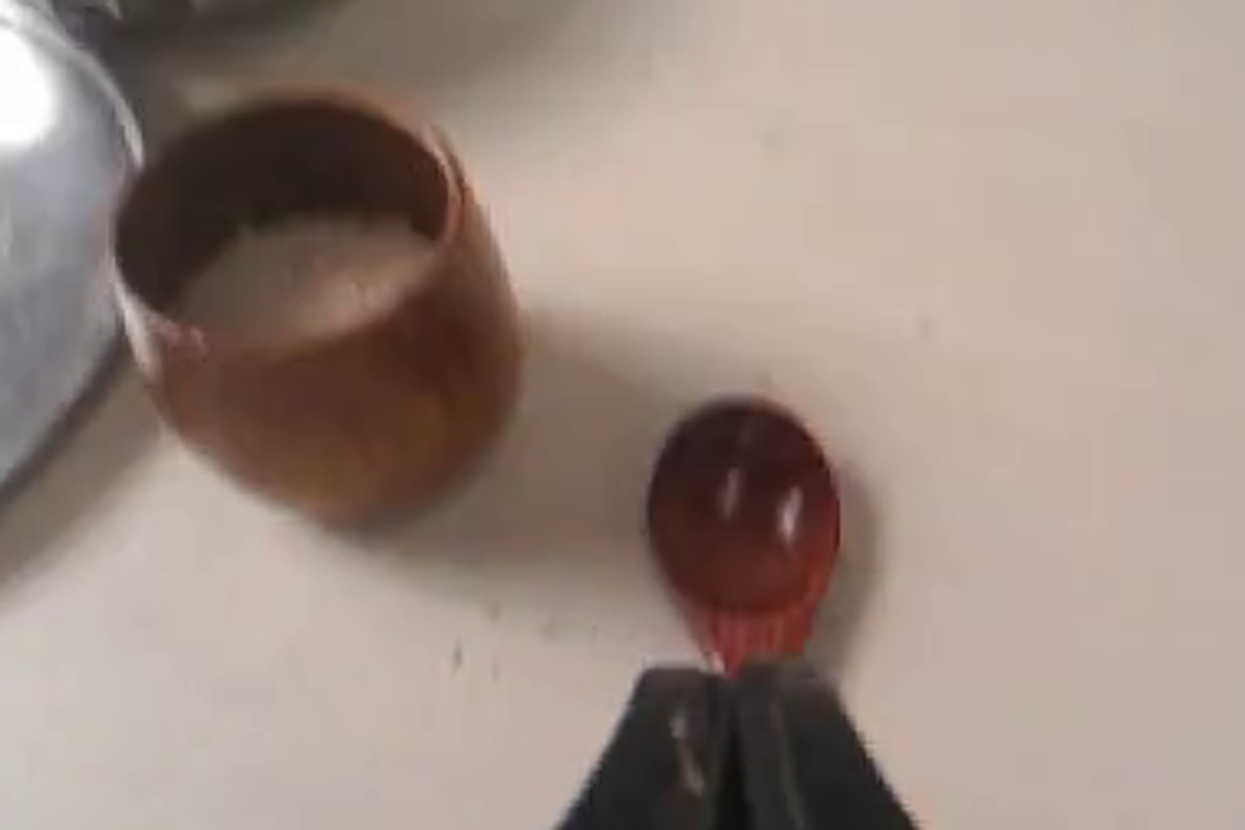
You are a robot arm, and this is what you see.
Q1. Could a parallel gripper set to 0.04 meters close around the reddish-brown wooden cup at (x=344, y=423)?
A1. no

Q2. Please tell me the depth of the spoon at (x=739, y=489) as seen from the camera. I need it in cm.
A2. 34.3 centimeters from the camera.

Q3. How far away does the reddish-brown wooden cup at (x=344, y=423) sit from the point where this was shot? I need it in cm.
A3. Looks like 30.9 centimeters.

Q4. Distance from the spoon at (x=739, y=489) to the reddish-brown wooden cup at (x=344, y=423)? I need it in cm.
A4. approx 8.4 centimeters

